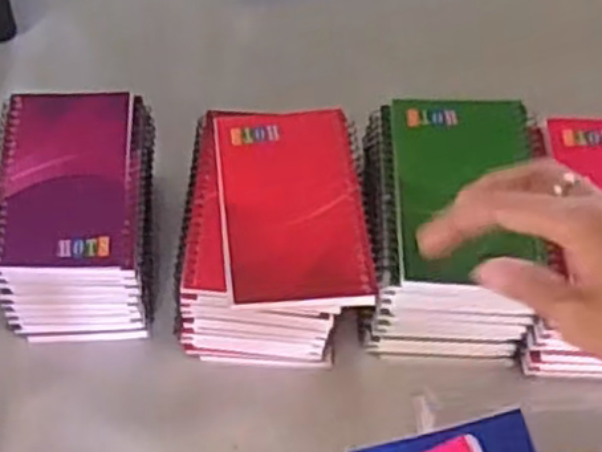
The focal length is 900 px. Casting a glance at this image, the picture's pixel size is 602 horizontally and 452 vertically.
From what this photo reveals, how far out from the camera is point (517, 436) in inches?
16.13

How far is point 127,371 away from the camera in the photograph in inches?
22.07

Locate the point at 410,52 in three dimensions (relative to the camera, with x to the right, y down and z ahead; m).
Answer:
(0.082, -0.134, 0.722)

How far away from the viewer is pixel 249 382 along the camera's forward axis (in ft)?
1.863

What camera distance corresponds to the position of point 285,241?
518 millimetres

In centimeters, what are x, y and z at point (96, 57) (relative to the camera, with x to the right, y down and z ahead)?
(-15.1, -12.5, 64.8)

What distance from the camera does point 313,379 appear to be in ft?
1.888

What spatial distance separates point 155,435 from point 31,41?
0.327 meters

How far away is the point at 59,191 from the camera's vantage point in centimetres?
52.0

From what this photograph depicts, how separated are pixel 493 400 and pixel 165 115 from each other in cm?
28.6

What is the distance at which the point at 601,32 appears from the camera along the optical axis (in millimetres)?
726

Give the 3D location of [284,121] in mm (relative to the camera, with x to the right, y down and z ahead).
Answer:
(-11, -64, 556)

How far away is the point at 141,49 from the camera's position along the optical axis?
25.97 inches

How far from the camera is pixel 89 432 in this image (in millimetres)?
541

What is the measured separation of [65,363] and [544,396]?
29.9cm

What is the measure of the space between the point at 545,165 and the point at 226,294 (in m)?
0.177

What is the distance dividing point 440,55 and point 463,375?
0.852ft

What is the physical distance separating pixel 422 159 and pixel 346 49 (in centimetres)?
20.0
